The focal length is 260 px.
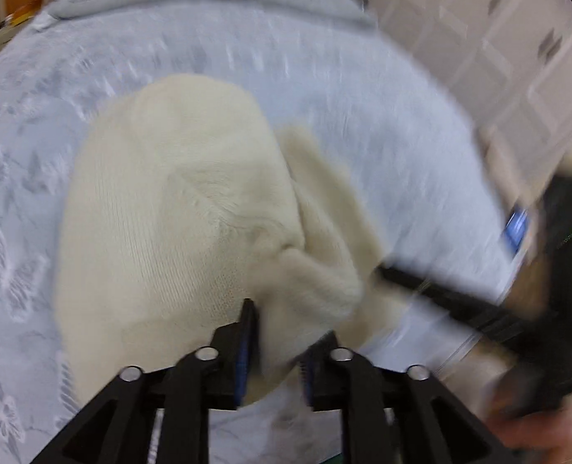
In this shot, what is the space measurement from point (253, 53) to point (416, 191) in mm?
405

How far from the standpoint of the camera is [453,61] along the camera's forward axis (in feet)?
3.834

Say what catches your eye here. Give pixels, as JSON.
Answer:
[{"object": "pale blue floral bedspread", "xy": [4, 203]}, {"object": "small cream knitted sweater", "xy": [174, 219]}]

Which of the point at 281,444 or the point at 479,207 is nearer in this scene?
the point at 281,444

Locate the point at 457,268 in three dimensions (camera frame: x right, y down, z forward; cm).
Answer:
(26.9, 5.4, 33.1)

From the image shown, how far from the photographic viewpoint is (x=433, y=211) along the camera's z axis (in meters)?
0.365

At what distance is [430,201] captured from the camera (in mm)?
373

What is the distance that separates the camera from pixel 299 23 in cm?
63.3

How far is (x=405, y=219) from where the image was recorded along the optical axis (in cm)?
33.2

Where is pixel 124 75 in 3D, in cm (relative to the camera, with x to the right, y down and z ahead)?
(-26.3, -26.6, 30.4)

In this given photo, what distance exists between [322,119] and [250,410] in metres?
0.392

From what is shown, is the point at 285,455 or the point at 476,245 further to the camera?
the point at 476,245

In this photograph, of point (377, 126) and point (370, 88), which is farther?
point (370, 88)

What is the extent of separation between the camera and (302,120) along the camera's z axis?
355 mm

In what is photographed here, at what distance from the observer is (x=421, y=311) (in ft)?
0.901

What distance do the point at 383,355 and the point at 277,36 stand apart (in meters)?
0.704

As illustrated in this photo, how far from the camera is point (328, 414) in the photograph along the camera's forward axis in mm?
192

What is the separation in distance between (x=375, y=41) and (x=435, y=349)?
1119 mm
